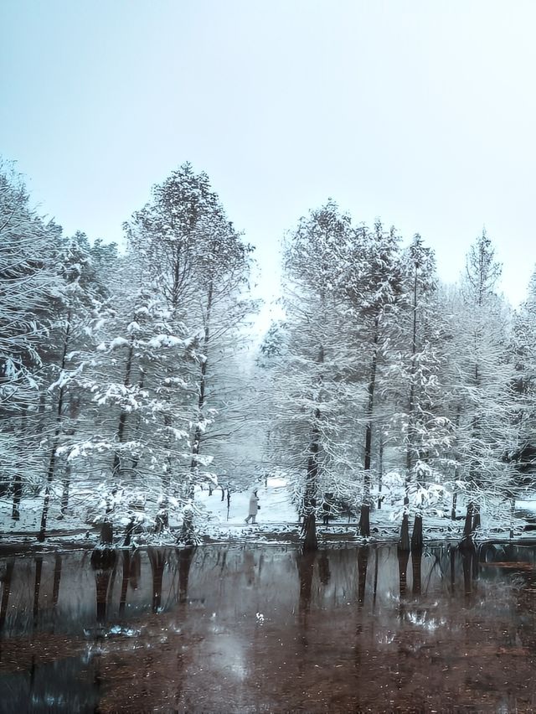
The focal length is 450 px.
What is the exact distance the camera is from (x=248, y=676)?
8.52 meters

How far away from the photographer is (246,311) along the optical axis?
2173 cm

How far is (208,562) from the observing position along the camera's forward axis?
61.2 ft

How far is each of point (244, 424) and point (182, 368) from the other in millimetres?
4606

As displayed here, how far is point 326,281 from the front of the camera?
22.2 m

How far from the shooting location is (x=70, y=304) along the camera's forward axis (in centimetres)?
2334

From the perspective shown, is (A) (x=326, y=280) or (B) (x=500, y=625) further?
(A) (x=326, y=280)

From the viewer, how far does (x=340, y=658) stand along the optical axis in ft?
30.8

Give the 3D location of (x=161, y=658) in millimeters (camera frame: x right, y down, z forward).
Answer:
(-2156, 6080, 9172)

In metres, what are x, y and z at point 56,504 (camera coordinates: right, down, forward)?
(-9.59, 6.70, 20.59)

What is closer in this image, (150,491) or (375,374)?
(150,491)

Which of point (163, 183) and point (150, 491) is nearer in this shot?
point (150, 491)

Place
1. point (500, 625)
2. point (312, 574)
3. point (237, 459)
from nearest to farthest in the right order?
point (500, 625)
point (312, 574)
point (237, 459)

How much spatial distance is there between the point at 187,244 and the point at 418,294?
1163 cm

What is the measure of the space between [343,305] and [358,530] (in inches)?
479

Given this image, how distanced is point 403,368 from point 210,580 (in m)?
12.6

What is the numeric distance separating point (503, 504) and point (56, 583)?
2295 cm

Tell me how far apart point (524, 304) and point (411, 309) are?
10.8 meters

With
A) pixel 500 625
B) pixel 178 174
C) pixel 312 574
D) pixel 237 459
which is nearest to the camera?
pixel 500 625

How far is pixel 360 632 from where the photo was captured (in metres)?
11.1

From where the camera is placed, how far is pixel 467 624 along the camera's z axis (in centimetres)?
1166

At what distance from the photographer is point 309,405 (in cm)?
2075

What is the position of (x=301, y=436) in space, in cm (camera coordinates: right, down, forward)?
(165, 386, 2216)
